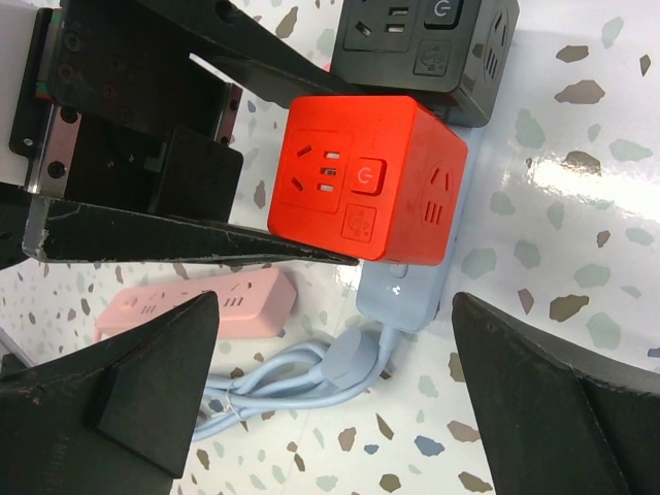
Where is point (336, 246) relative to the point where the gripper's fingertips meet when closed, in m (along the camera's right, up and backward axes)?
(0.001, 0.020, -0.003)

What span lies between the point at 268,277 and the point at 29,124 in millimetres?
168

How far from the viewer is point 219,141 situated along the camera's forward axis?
204mm

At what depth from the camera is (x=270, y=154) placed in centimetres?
30.5

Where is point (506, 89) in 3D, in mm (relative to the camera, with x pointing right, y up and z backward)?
(92, 89, -219)

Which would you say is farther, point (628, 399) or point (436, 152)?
point (436, 152)

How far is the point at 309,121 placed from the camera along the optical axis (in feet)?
0.535

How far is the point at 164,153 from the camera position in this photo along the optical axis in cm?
17.3

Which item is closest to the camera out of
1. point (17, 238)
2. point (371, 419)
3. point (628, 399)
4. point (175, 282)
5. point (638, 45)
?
point (628, 399)

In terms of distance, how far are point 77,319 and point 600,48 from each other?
536 mm

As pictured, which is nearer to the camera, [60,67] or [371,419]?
[60,67]

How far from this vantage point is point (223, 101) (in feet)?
0.655

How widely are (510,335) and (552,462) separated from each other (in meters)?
0.029

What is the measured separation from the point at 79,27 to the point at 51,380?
0.383 feet

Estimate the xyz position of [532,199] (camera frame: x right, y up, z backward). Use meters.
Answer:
(0.104, 0.029, -0.216)

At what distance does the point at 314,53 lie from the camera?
27.9 centimetres

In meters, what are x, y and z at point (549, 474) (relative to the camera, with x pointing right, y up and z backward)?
(0.042, -0.044, -0.080)

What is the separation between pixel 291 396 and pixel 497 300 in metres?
0.156

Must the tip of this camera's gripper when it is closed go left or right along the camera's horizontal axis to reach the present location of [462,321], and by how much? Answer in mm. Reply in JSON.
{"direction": "right", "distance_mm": 44}

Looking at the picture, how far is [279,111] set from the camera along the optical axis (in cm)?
29.7

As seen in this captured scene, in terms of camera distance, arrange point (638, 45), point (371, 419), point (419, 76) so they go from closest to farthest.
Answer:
point (419, 76), point (638, 45), point (371, 419)

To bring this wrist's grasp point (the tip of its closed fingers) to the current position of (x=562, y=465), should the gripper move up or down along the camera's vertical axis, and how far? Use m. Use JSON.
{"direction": "down", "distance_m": 0.022}

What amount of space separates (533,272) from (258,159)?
208 millimetres

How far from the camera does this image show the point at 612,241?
0.199 metres

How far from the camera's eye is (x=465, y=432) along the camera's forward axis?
242 millimetres

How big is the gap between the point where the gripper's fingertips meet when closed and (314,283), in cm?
14.3

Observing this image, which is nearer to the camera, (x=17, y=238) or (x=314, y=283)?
(x=17, y=238)
